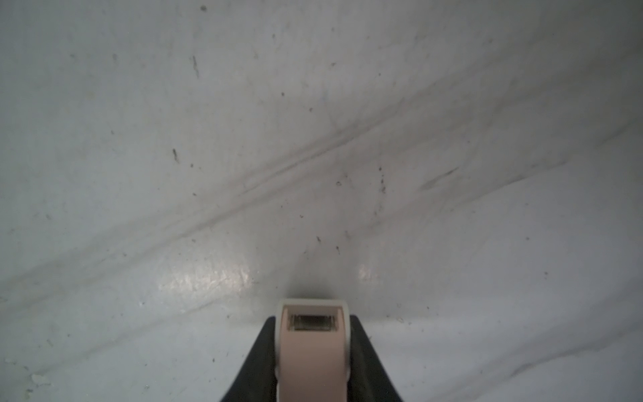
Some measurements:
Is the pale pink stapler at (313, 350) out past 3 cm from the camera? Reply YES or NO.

YES

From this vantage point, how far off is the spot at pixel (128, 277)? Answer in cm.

Around 9.9 cm.

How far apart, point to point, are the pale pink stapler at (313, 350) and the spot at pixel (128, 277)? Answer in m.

Estimated: 0.086 m.

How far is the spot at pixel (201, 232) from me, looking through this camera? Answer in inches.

I'd say 3.8 in.

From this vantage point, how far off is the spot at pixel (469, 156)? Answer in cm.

Maybe 9.2 cm.

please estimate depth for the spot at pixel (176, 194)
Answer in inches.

Roughly 3.6 in.

